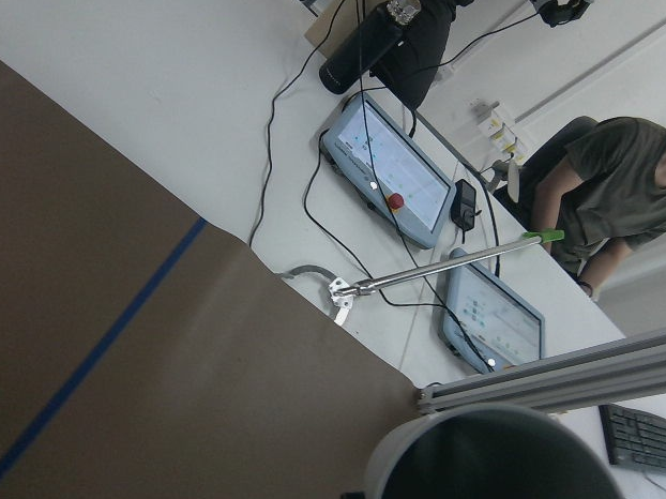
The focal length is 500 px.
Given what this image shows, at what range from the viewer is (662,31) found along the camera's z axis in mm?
1928

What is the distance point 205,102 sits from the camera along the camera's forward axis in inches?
30.51

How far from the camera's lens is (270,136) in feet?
2.738

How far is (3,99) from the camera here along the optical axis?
18.68 inches

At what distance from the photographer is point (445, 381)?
86.5 cm

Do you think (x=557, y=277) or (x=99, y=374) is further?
(x=557, y=277)

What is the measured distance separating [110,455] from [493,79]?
7.452ft

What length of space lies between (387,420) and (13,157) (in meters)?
0.489

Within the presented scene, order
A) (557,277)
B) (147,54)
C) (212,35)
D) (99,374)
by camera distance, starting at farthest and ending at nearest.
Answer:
(557,277)
(212,35)
(147,54)
(99,374)

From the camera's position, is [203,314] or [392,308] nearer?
[203,314]

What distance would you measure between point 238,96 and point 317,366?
48.2 cm

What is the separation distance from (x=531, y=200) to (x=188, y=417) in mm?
1511

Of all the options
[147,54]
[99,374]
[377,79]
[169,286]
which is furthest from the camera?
[377,79]

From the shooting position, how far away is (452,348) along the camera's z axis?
906mm

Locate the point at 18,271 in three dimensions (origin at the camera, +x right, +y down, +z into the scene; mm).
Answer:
(-268, 19, 424)

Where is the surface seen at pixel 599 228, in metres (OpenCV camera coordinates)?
(0.892, -0.070, 1.666)

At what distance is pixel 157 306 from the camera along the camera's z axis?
1.600ft

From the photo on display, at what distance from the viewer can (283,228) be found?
0.771 metres

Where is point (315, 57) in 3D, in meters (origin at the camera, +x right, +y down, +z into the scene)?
(-0.035, -0.386, 1.006)

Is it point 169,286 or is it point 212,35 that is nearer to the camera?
point 169,286

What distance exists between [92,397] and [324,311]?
38.4 cm

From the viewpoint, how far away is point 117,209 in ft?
1.645

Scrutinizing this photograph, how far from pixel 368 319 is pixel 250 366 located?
0.317 metres
